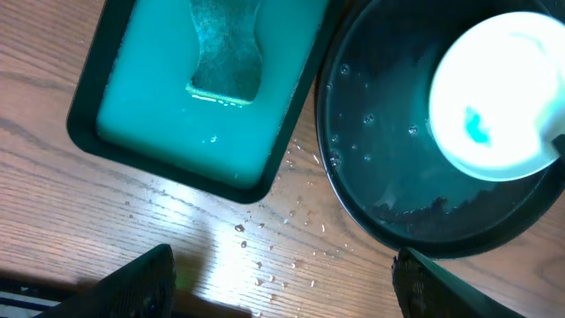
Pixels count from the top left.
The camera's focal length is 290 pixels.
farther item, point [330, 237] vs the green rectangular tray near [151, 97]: point [330, 237]
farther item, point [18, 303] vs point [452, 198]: point [452, 198]
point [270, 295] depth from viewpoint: 34.5 centimetres
